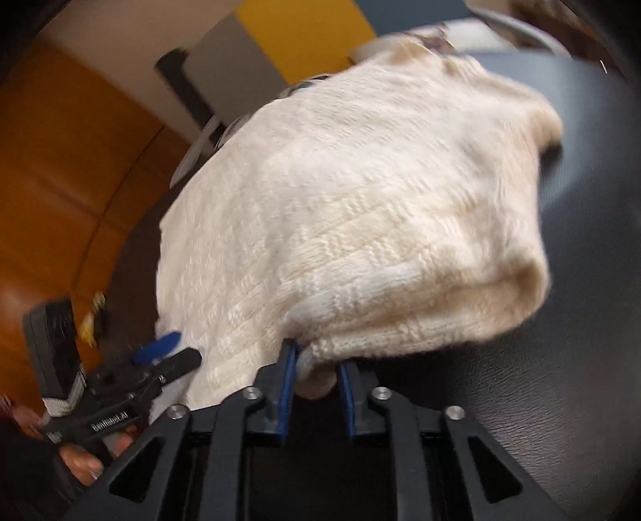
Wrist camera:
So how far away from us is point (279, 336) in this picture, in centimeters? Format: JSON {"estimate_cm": 11.8}
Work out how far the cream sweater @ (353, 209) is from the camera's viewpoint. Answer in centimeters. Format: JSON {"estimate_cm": 11.1}
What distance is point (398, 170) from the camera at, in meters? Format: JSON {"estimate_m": 0.111}
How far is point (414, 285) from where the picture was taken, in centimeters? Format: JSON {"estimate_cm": 8.7}
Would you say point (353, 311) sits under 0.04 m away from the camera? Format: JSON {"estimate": false}
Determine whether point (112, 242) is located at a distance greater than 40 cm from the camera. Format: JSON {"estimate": true}
